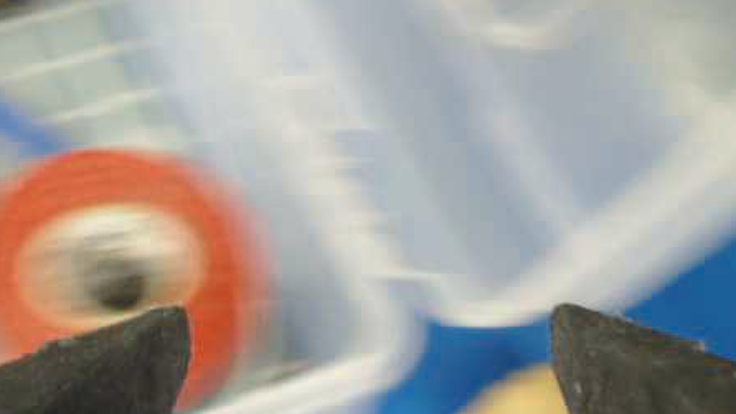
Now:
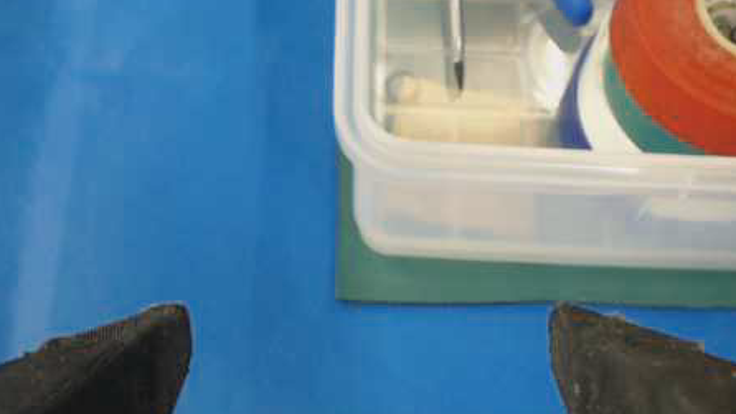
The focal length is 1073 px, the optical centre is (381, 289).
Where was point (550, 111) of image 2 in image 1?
hidden
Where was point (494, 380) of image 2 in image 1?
out of view
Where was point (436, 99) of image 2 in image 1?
out of view
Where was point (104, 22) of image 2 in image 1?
out of view
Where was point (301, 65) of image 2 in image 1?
out of view
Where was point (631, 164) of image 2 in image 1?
out of view
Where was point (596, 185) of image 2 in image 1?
out of view
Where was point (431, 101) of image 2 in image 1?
out of view
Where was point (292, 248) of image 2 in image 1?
out of view
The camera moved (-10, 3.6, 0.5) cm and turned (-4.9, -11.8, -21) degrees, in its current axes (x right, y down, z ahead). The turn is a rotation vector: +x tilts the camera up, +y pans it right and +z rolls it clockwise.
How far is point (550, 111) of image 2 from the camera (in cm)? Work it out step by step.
Match in image 1: hidden, so can't triangulate
Depth ≈ 36.8 cm
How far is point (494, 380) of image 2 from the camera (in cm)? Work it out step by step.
Match in image 1: out of view, so can't triangulate
Depth ≈ 33.1 cm
